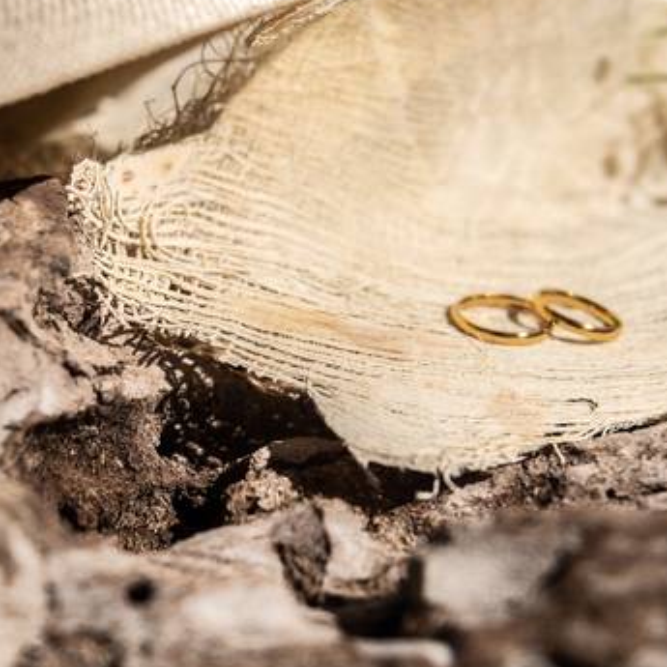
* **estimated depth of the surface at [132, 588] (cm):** 18.7
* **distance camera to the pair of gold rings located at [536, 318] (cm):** 29.4
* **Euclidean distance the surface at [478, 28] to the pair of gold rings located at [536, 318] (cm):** 8.1
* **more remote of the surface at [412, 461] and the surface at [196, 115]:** surface at [196, 115]
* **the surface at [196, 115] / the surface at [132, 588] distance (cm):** 11.9
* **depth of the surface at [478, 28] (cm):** 34.0
